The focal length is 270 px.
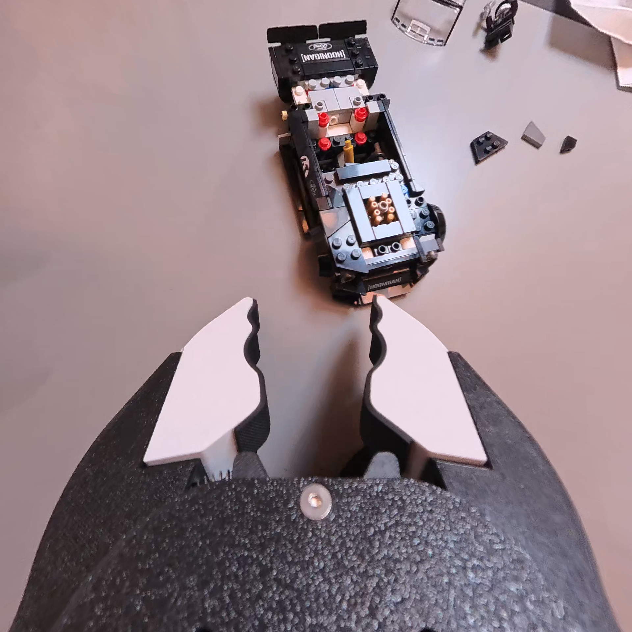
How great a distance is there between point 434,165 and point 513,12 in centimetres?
14.6

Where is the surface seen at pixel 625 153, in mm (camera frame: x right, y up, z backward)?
(245, 129, -209)

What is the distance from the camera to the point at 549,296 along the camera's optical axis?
0.18m

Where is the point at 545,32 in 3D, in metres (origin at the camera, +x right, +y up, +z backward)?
(0.196, 0.242, -0.226)

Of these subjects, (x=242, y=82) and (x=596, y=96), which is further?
(x=596, y=96)

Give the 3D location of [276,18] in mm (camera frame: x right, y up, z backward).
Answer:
(-30, 223, -199)

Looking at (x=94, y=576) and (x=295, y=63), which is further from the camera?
(x=295, y=63)

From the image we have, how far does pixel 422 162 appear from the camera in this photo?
0.617ft

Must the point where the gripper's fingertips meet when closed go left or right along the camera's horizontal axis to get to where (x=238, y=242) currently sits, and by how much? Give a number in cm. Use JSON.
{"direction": "left", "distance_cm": 4.7}

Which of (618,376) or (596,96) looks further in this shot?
(596,96)

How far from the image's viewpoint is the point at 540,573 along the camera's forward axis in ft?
0.14

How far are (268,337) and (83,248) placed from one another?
118 millimetres

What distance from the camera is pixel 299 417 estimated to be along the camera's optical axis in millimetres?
147

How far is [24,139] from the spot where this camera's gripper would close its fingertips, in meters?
0.20

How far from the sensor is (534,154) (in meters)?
0.20

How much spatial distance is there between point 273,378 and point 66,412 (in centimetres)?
10.5

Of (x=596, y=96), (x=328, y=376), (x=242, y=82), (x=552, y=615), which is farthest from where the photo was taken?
(x=596, y=96)

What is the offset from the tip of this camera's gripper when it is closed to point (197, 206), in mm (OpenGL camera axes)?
(-73, 59, -20)

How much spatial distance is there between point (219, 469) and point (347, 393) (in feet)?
0.32

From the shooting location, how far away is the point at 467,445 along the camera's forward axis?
63 millimetres

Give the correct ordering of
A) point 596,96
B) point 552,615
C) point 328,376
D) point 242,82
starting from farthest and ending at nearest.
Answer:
point 596,96, point 242,82, point 328,376, point 552,615

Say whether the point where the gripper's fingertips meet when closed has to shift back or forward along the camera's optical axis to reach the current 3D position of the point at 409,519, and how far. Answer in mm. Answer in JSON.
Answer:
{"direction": "back", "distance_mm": 97}

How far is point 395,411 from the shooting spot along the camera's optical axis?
0.07 m

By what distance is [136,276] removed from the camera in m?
0.15

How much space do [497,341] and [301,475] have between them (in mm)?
143

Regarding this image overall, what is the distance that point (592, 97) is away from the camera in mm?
217

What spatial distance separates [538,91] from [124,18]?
0.31m
